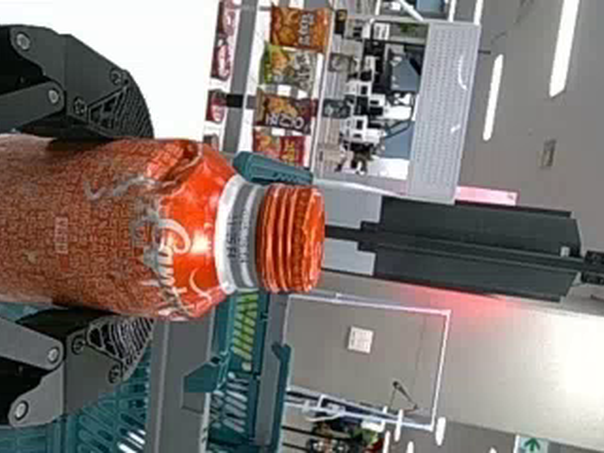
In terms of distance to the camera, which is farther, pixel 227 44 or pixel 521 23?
pixel 521 23

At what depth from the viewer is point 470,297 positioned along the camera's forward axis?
2.192 meters

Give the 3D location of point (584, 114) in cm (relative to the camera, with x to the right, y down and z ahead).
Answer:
(240.1, -95.7, 344.0)

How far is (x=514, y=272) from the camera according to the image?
59.58 inches

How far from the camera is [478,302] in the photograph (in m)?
2.187

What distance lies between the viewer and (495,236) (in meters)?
1.462

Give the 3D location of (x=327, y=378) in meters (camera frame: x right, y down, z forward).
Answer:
(0.146, 0.872, 2.345)

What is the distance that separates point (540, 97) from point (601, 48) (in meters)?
0.914

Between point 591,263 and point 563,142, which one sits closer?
point 591,263

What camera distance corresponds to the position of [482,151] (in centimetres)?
577.0

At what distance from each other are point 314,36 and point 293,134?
392mm

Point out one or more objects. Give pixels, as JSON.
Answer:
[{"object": "orange bottle", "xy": [89, 221]}, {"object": "basket", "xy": [125, 406]}]

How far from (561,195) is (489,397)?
7.137 ft

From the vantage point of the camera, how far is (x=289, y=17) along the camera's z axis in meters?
1.603

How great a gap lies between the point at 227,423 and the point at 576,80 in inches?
169.95

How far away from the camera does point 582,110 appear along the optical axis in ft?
11.404

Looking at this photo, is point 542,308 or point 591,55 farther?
point 591,55

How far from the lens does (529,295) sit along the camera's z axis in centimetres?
155.1
